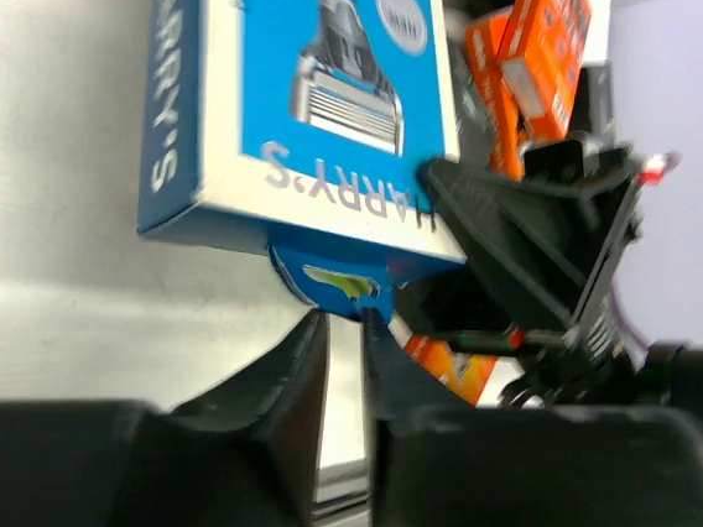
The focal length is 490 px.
The lateral offset of the blue-and-white pack at (298, 98) from the gripper fingertips is 0.6 inches left.
The lateral shift required before the jaws line up with the orange pack at (541, 53) is 5.6 inches right.
Along the gripper's pointing direction, the orange pack at (541, 53) lies ahead of the fingertips by 11.4 inches.
To be level with the blue-and-white pack at (298, 98), the gripper must still advance 1.7 inches.
